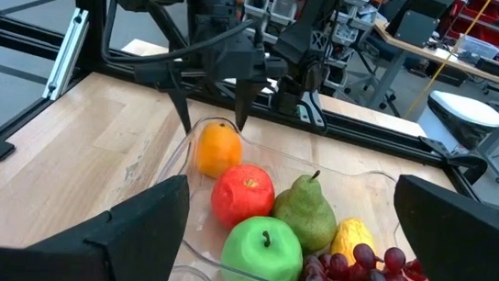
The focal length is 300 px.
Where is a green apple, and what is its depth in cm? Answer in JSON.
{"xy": [261, 252], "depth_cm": 26.1}
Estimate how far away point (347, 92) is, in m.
2.80
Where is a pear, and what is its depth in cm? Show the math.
Location: (302, 207)
Endpoints: (291, 187), (333, 237)
Apparent span = sqrt((333 - 291)^2 + (237 - 187)^2) = 65 px
True span ≈ 7.2 cm
Distance from the camera = focal length * true span / apparent span = 300 * 7.2 / 65 = 33.2 cm
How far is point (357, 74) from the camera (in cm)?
304.8
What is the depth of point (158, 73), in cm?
31.0
